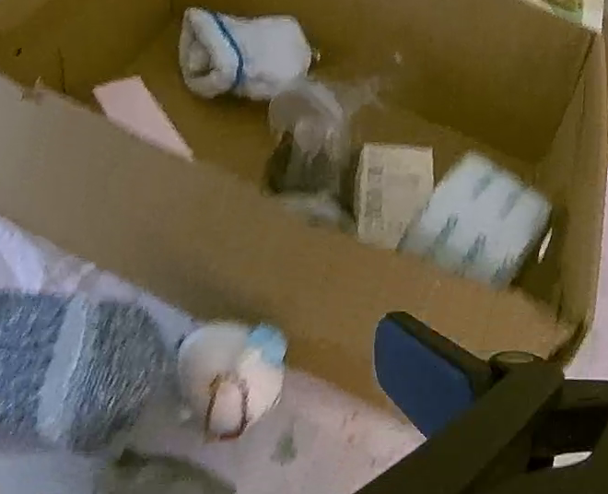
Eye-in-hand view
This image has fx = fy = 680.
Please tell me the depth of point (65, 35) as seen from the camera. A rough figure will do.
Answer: about 35 cm
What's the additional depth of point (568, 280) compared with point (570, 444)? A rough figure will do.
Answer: about 17 cm
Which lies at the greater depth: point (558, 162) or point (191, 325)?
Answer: point (558, 162)
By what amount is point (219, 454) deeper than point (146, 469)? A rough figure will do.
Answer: about 5 cm
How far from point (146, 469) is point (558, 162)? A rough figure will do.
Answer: about 28 cm
